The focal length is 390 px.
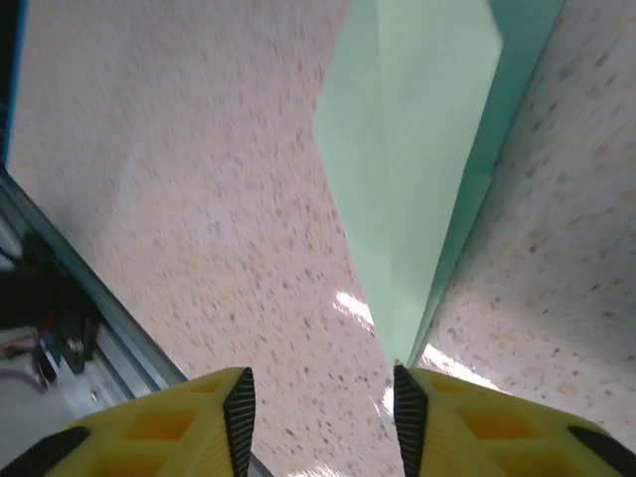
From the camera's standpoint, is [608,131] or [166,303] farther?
[166,303]

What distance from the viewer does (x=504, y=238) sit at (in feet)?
0.469

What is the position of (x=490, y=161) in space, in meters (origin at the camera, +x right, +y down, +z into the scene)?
(0.064, -0.030, 0.145)

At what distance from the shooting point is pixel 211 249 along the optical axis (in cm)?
25.1

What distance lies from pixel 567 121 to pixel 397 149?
0.203 ft

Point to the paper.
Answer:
[417, 149]

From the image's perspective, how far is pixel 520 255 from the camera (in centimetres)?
14.0

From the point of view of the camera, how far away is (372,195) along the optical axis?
0.178m

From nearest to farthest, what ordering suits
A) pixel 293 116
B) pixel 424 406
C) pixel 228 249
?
pixel 424 406 → pixel 293 116 → pixel 228 249

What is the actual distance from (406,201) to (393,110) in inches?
1.55

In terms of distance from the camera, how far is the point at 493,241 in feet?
0.477

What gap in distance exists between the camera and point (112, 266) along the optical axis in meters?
0.337

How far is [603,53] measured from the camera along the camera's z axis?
0.125 m

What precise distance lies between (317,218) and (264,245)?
1.60 inches

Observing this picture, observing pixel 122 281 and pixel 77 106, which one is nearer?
pixel 122 281

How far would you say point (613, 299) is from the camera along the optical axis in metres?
0.123

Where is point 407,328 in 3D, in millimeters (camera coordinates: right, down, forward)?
(38, 37, 167)

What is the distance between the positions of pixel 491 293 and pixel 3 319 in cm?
41.0
